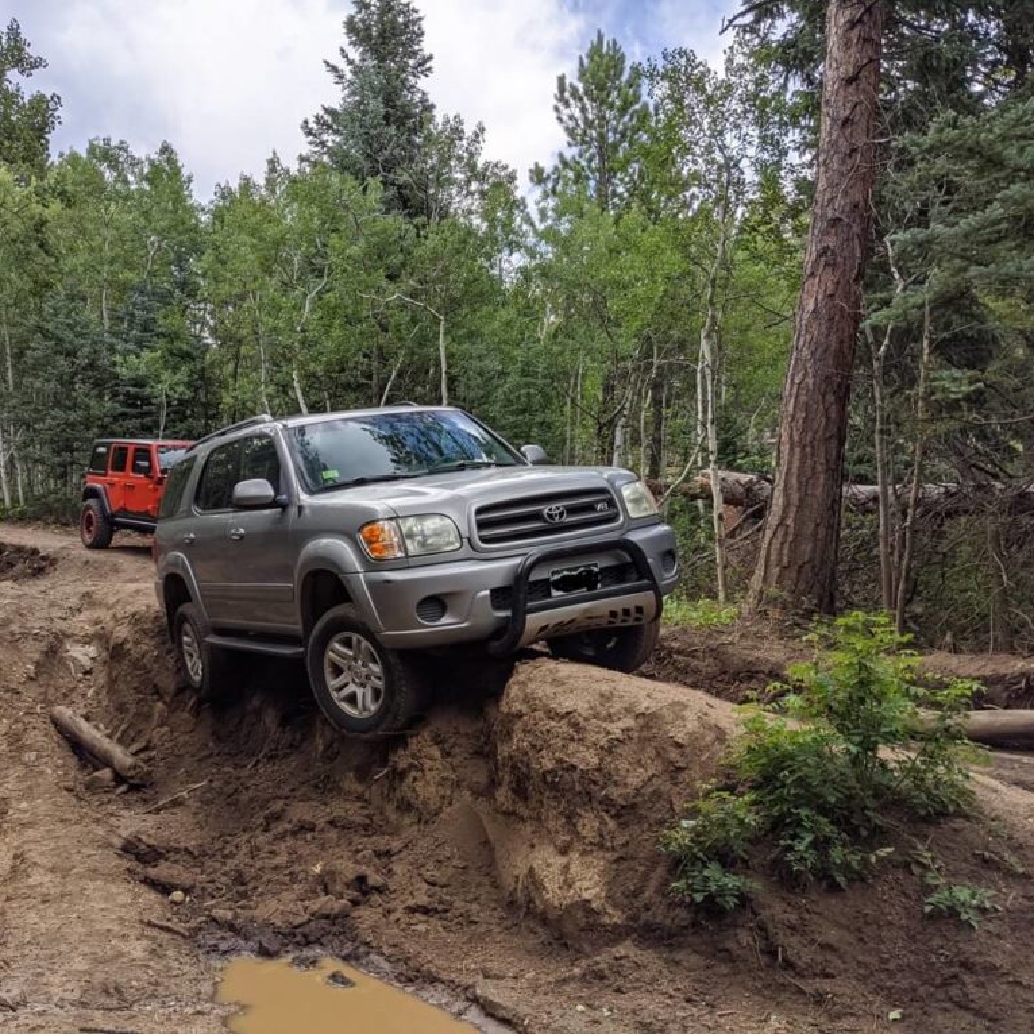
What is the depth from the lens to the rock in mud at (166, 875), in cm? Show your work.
Edge pixels: (142, 877), (195, 877)
Actual span across the line of sight ≈ 34.0 cm
Span in pixels = 195 − 142 = 53 px
Focal length ≈ 990 px
Depth = focal length × actual span / span in pixels = 990 × 34.0 / 53 = 635.1 cm
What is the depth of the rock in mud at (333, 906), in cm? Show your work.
Edge pixels: (308, 907), (352, 908)
Actual span across the line of sight ≈ 25.3 cm
Span in pixels = √((352 − 308)² + (908 − 907)²) = 44 px
Depth = focal length × actual span / span in pixels = 990 × 25.3 / 44 = 569.2 cm
